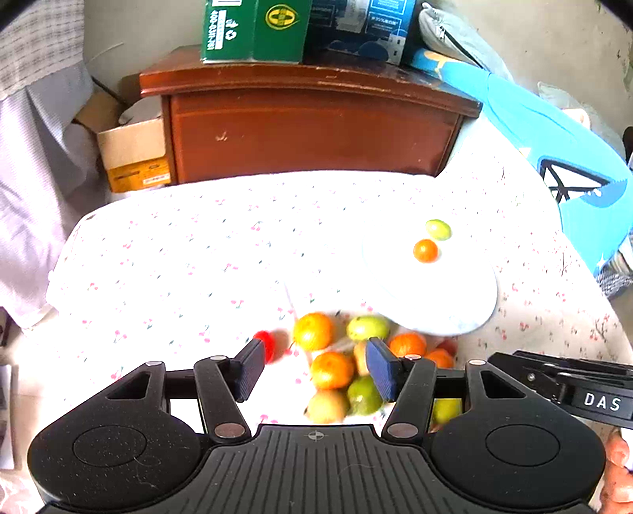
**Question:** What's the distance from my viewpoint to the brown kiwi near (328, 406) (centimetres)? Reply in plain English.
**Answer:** The depth at the brown kiwi near (328, 406) is 19.5 centimeters.

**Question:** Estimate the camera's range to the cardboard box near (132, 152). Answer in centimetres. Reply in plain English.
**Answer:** The distance between the camera and the cardboard box near (132, 152) comes out to 40.0 centimeters.

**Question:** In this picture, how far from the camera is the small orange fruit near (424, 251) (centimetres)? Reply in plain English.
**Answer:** Relative to the camera, the small orange fruit near (424, 251) sits at a depth of 32.6 centimeters.

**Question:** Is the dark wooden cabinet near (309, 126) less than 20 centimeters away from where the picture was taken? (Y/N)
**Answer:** N

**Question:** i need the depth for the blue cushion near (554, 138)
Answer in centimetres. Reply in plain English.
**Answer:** Relative to the camera, the blue cushion near (554, 138) sits at a depth of 27.3 centimeters.

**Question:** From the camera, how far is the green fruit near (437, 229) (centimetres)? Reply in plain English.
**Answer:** Seen from the camera, the green fruit near (437, 229) lies at a depth of 35.2 centimeters.

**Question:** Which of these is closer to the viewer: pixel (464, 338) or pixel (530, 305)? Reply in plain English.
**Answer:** Between pixel (464, 338) and pixel (530, 305), the one more in the foreground is pixel (464, 338).

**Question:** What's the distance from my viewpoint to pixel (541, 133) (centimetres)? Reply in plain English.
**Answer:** The picture puts pixel (541, 133) at a depth of 29.1 centimeters.

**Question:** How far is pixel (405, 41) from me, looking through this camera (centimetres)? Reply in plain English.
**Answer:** Along the camera's viewing axis, pixel (405, 41) is 43.0 centimeters out.

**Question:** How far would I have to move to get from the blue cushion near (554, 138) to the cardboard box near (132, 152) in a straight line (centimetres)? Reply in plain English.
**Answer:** The estimated distance from the cardboard box near (132, 152) to the blue cushion near (554, 138) is 65.1 centimeters.

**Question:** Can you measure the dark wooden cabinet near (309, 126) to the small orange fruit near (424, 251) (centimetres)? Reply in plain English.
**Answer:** In the real scene, the dark wooden cabinet near (309, 126) and the small orange fruit near (424, 251) are separated by 21.9 centimeters, point to point.

